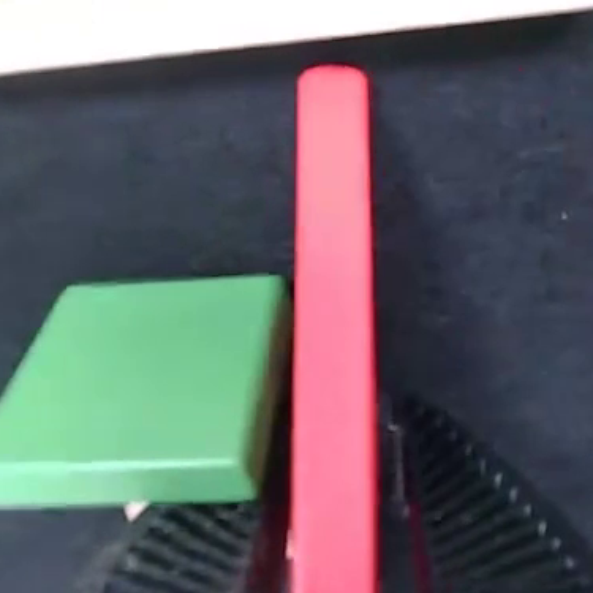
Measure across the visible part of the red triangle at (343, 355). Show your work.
Actual size: about 1.1 cm
Edge pixels: (293, 355), (375, 355)
Size in pixels = 375 - 293 = 82 px
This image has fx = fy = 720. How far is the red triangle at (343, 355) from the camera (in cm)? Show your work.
Distance = focal length * actual size / size in pixels = 720 * 1.1 / 82 = 9.7 cm
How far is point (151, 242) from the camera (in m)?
0.108
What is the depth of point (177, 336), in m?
0.099
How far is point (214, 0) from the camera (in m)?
0.086
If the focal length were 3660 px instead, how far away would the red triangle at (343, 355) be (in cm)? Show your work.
Distance = focal length * actual size / size in pixels = 3660 * 1.1 / 82 = 49.1 cm
